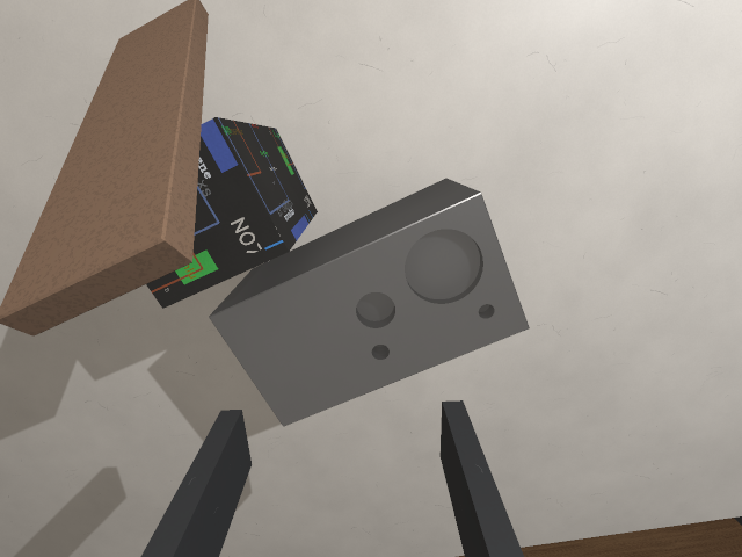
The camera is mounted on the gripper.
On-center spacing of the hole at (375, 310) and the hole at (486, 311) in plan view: 48 mm
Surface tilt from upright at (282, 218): 0°
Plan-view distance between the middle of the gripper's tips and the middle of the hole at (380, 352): 14 mm
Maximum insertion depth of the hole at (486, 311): 7 mm
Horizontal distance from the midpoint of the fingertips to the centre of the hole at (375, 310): 24 mm
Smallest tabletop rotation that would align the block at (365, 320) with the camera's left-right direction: 25°
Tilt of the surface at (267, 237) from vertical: 90°
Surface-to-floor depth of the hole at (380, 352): 12 mm
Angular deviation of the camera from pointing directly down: 20°
